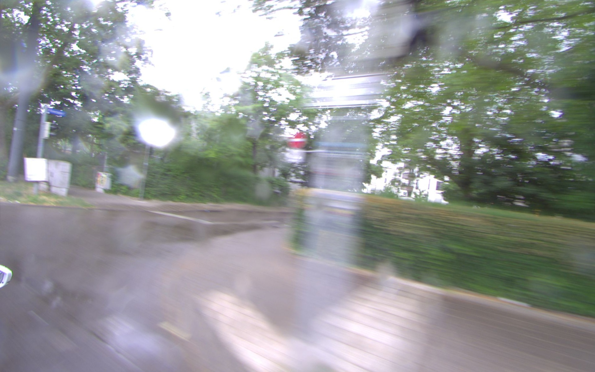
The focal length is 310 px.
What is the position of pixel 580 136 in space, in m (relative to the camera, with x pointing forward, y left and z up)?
(5.58, -5.14, 1.01)

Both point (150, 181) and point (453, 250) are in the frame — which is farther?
point (150, 181)

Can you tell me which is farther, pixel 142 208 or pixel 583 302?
pixel 142 208

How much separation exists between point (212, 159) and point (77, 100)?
10771 mm

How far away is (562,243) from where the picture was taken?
4.81 meters

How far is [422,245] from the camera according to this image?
19.1ft

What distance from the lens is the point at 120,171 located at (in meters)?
16.1

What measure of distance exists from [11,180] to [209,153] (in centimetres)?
928

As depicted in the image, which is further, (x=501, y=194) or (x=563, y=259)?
(x=501, y=194)

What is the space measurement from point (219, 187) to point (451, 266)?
16.2m

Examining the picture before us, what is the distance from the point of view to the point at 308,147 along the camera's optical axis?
29297mm

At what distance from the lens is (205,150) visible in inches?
739

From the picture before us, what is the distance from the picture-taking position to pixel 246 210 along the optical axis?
62.6 feet

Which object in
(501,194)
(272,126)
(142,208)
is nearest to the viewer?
(142,208)

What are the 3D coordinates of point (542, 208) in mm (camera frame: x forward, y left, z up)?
(16804, -13408, -758)

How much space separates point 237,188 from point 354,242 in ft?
50.2

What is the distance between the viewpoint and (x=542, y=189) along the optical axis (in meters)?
15.1

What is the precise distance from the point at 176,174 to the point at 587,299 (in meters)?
16.6

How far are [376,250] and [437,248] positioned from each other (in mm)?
1159

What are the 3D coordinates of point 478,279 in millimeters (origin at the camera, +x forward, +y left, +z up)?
(5427, -3186, -1452)

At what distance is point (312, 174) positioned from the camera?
3135 centimetres

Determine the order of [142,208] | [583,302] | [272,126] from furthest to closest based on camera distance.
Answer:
[272,126], [142,208], [583,302]

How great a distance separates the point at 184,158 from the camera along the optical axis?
17087 mm
